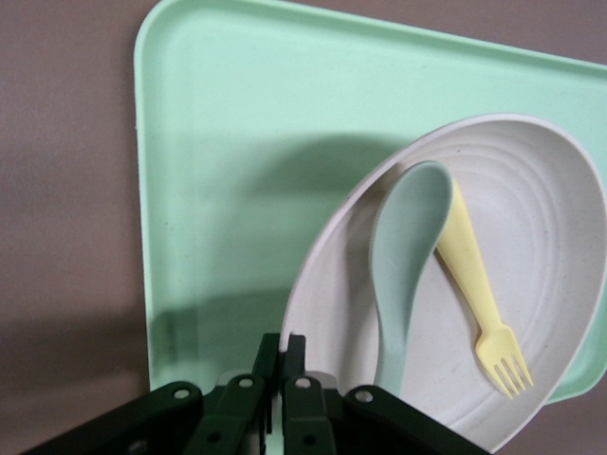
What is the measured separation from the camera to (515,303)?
0.701 feet

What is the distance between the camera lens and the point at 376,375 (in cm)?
17.4

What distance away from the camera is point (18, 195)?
157mm

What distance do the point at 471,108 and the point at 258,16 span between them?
5.59 inches

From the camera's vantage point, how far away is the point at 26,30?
148 millimetres

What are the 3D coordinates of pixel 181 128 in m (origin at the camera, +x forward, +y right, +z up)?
(0.172, -0.058, 0.048)

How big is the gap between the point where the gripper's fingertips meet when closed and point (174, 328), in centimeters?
6.4

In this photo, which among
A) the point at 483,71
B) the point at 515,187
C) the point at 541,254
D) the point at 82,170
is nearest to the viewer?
the point at 82,170

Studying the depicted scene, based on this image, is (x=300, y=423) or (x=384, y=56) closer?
(x=300, y=423)

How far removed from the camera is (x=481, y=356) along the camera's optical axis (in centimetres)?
21.5

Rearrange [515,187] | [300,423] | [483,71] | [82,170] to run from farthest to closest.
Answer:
[483,71] > [515,187] > [82,170] > [300,423]

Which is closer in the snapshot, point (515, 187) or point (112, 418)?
point (112, 418)

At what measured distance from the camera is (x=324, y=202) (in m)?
0.206

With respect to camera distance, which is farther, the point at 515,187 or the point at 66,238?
the point at 515,187

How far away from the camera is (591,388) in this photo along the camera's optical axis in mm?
347

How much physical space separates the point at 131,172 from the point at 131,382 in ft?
0.356

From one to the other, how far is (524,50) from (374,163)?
0.120m

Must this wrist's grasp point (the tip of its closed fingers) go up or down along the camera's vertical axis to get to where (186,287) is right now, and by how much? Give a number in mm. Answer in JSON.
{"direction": "up", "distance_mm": 34}

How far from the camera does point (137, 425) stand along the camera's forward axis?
9.8 centimetres

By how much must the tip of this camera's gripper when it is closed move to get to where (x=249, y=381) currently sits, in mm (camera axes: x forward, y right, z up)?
(-43, -8, 13)

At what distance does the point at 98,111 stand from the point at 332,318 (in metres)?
0.141

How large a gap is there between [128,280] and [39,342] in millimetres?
48

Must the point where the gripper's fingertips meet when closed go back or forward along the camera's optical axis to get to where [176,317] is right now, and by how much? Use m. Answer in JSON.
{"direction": "forward", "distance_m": 0.024}

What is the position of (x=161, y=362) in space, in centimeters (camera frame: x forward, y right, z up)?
(18.7, -7.4, -6.7)

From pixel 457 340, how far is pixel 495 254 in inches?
2.15

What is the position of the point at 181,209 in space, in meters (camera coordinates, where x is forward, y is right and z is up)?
(0.179, -0.061, 0.011)

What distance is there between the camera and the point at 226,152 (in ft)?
0.595
